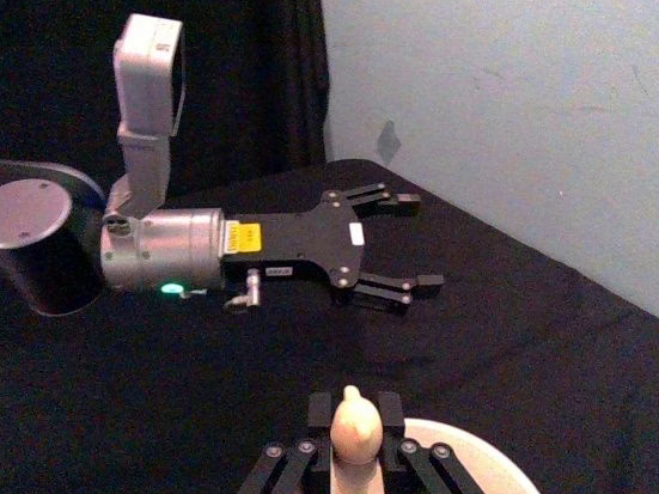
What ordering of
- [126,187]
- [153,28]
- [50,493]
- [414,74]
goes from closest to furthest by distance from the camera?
[153,28] → [126,187] → [50,493] → [414,74]

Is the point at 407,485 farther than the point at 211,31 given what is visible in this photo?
No

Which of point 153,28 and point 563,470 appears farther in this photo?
point 563,470

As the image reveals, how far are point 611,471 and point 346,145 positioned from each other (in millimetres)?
714

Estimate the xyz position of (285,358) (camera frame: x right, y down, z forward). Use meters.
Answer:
(-0.039, 0.098, 0.414)

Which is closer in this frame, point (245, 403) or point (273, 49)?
point (245, 403)

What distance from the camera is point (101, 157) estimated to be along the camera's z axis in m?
0.835

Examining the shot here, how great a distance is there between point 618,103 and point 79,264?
45.9 cm

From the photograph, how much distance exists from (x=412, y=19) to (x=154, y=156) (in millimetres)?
518

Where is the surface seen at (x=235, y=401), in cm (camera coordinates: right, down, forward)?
(-7.5, 12.3, 37.3)

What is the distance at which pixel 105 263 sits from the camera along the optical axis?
29.4 cm

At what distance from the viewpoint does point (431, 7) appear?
1.970ft

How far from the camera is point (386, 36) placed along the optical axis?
70.1 cm

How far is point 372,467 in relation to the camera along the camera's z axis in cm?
14.3

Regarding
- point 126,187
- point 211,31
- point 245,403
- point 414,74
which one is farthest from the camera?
point 211,31

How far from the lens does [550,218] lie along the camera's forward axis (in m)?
0.524

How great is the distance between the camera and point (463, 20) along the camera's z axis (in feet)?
1.837

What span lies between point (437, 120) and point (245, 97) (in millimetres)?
410

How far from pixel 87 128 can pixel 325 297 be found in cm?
57.6

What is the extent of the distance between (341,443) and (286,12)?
0.839 metres

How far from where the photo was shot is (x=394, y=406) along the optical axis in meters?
0.147

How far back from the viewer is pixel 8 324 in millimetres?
456

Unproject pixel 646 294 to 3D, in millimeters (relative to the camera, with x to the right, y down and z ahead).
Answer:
(304, 46, 446)
